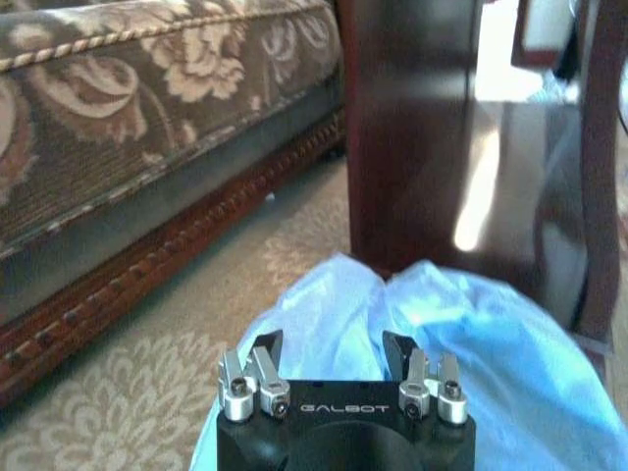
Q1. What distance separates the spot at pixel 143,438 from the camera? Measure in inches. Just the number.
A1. 20.3

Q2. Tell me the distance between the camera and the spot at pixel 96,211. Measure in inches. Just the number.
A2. 19.8

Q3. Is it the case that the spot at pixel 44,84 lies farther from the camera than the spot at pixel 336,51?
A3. no

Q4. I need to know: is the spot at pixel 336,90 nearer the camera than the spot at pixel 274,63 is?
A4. no

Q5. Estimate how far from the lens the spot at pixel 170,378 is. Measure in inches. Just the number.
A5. 23.6

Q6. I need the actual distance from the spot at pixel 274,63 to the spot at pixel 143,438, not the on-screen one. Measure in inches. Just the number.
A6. 25.4

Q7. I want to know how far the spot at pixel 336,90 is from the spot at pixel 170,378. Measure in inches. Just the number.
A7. 34.4

